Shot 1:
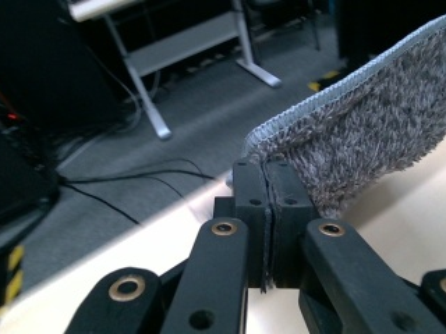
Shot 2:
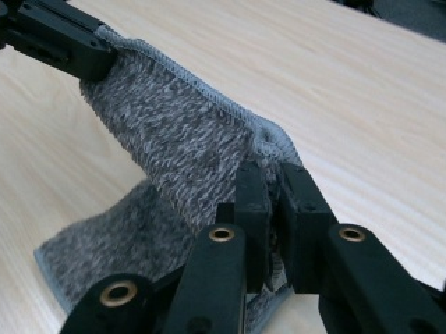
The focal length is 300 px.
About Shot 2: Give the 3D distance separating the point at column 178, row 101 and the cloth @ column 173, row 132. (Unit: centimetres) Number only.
1.6
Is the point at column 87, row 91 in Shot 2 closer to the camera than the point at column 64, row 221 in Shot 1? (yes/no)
yes
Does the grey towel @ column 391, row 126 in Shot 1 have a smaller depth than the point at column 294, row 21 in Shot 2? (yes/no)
yes
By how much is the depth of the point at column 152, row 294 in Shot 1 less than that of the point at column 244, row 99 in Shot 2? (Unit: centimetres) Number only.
25.0
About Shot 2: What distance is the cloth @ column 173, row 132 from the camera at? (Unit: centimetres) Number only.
12.8
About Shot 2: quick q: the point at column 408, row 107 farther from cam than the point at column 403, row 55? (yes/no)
no
